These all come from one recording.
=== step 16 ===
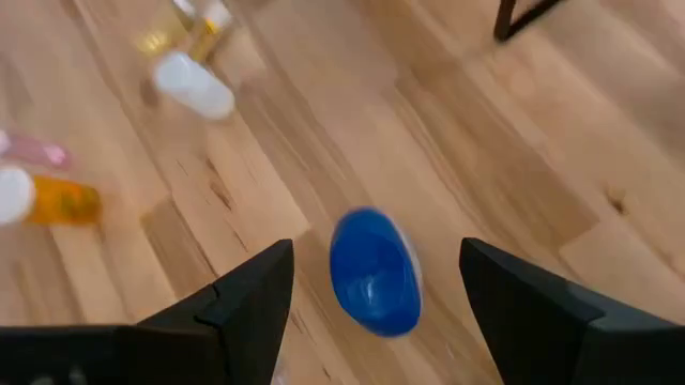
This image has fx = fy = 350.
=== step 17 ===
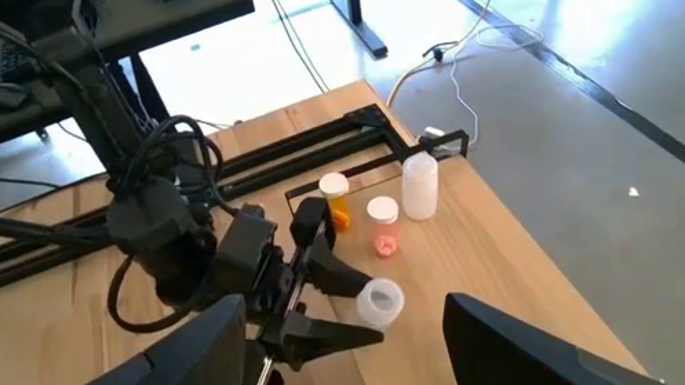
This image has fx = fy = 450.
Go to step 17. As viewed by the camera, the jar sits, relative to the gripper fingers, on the right.
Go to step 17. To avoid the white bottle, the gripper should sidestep left.
